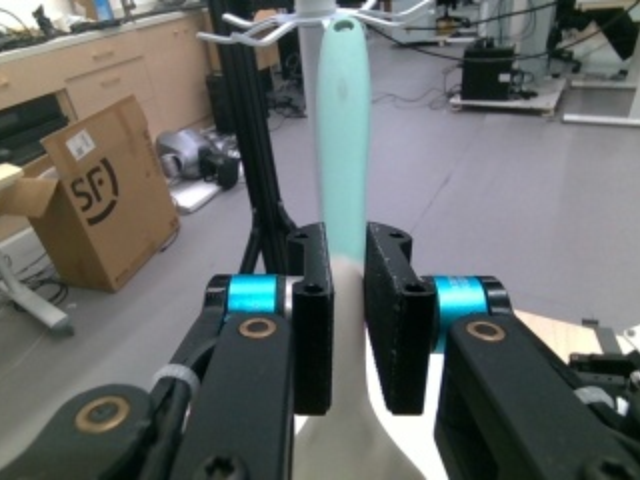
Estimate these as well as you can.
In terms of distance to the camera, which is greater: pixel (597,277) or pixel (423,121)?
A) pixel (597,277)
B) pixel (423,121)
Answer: B) pixel (423,121)
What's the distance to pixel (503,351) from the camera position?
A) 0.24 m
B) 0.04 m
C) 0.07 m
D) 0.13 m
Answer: C) 0.07 m
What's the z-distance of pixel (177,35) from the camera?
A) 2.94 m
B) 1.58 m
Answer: A) 2.94 m
